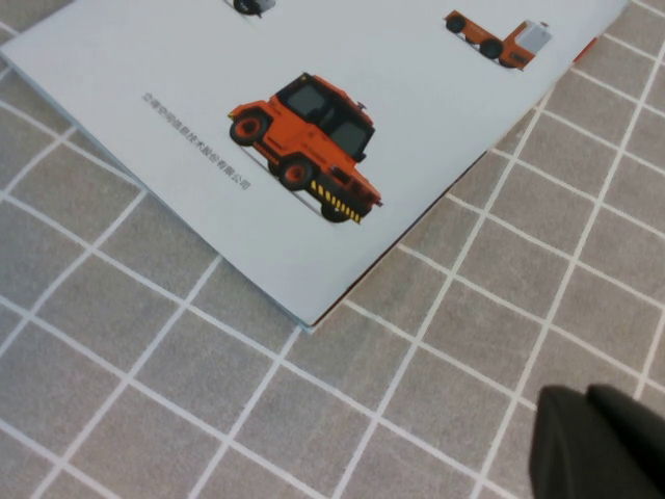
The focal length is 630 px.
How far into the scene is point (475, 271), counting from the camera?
30.5 centimetres
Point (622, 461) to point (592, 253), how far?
25.0 centimetres
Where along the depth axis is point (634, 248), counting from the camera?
32.2 centimetres
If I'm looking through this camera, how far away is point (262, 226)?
29.6 centimetres
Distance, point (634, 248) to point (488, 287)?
8.3 centimetres
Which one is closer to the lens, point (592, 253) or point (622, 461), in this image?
point (622, 461)
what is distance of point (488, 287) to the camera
30.2 centimetres
